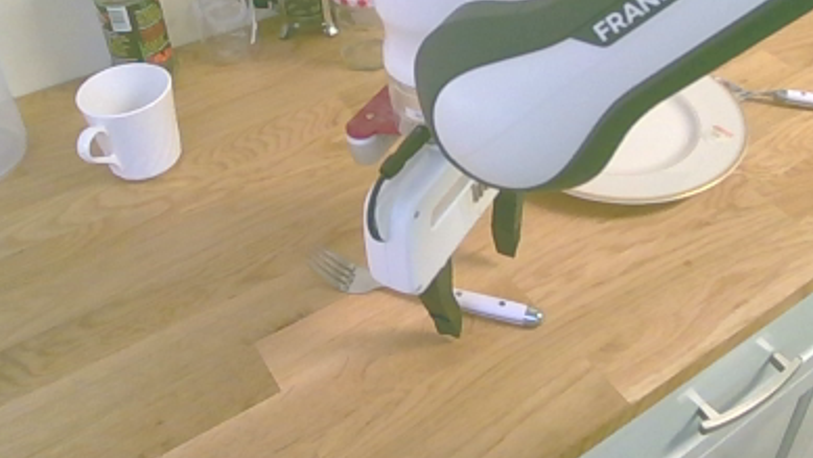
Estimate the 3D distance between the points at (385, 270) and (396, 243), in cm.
2.7
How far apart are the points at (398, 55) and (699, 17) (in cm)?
21.6
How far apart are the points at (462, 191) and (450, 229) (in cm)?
2.5
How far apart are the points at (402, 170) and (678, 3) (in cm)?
23.0
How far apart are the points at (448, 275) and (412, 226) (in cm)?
8.9
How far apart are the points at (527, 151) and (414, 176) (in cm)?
15.3
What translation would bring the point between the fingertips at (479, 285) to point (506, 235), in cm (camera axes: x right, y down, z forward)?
2.2, -3.7, 1.2
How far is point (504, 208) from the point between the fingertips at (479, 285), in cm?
6.4
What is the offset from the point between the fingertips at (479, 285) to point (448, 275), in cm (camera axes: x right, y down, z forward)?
-2.5, -2.4, -8.0
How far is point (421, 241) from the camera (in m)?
0.500
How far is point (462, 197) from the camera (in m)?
0.535
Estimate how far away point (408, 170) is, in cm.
49.4
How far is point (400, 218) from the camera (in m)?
0.481
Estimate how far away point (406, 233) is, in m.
0.484
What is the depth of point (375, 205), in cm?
47.3
